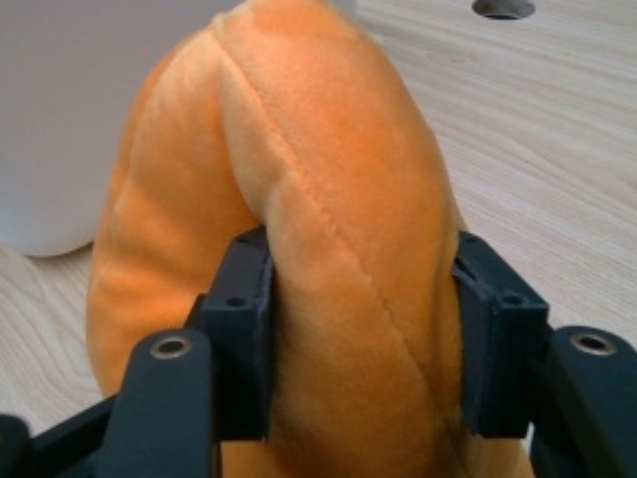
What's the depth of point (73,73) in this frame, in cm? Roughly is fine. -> 18 cm
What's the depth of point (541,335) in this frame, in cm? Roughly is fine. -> 7 cm
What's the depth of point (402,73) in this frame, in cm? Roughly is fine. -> 33 cm
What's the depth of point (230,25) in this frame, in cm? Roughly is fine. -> 8 cm
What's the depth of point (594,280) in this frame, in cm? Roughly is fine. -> 21 cm
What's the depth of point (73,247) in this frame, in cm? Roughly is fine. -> 24 cm
